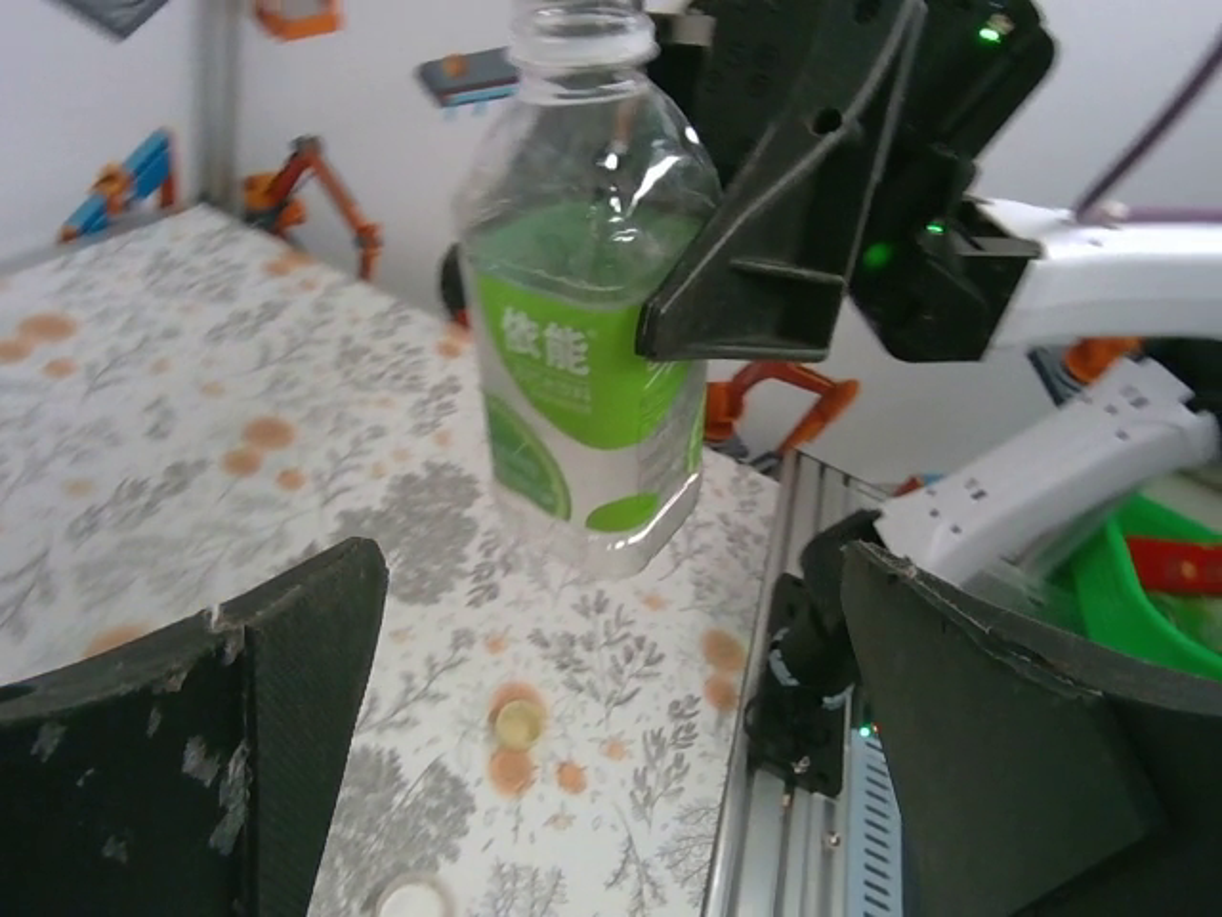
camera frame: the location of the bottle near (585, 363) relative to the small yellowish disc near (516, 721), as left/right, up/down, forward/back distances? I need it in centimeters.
5 centimeters right; 19 centimeters up; 31 centimeters back
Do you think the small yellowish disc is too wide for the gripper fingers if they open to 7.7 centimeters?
no
